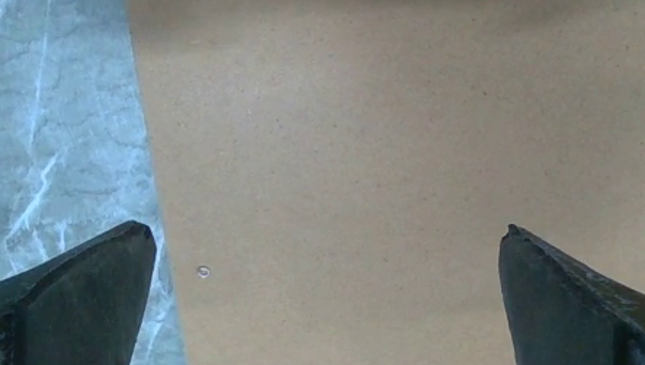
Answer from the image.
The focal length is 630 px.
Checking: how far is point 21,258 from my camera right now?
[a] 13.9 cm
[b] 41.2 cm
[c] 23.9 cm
c
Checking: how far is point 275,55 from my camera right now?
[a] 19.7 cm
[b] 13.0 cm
a
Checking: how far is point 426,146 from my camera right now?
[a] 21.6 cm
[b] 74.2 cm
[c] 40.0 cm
a
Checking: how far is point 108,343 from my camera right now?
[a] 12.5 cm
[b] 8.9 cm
a
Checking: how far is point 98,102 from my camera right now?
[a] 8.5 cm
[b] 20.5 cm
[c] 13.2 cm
b
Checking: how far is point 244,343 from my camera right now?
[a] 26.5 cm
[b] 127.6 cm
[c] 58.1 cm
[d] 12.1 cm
a
